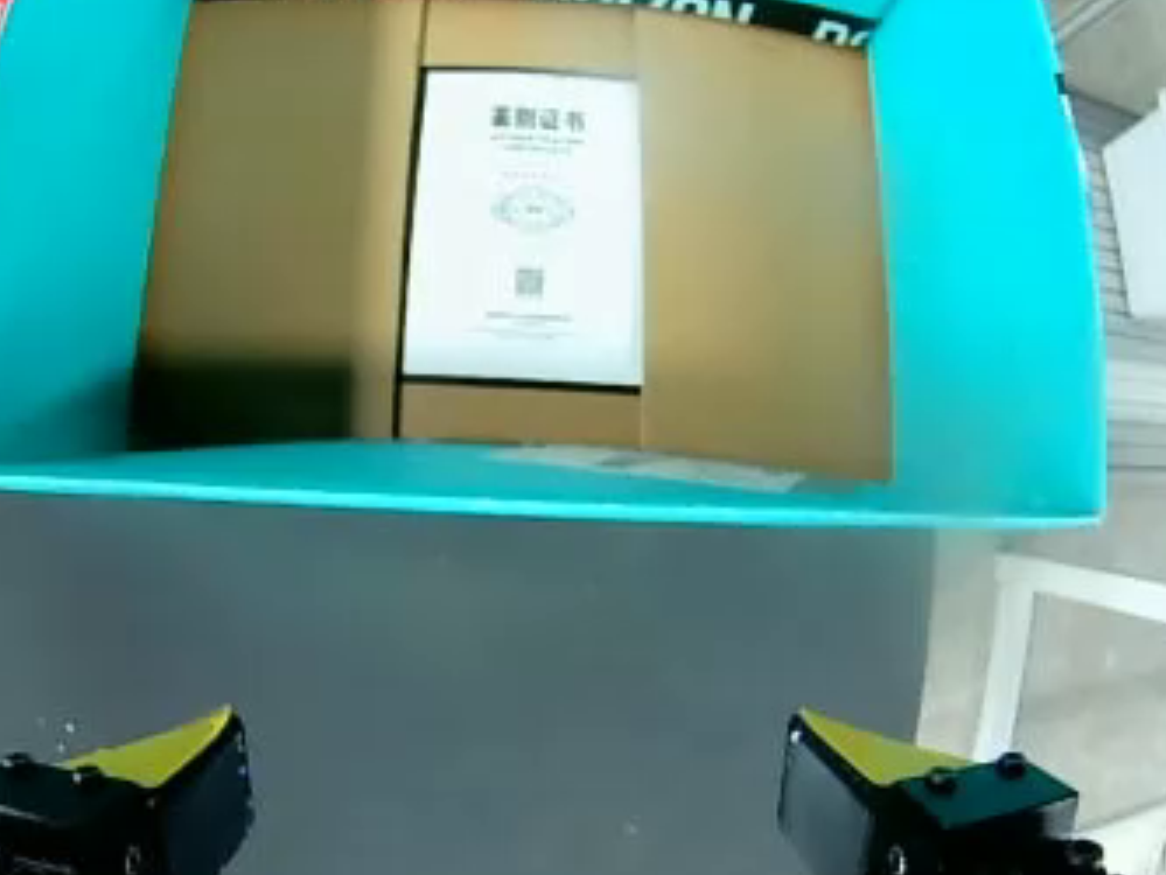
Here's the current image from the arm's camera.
The distance from the camera to the teal box at (47, 127) is 0.23 metres.
The distance from the camera to the worktop at (519, 656) is 0.35 metres.
The distance from the camera to the white card at (526, 222) is 0.35 metres.
As the crow flies, the teal box at (47, 127) to the white card at (526, 222) is 0.23 metres.
Edge to edge, the white card at (526, 222) spans 0.11 metres.
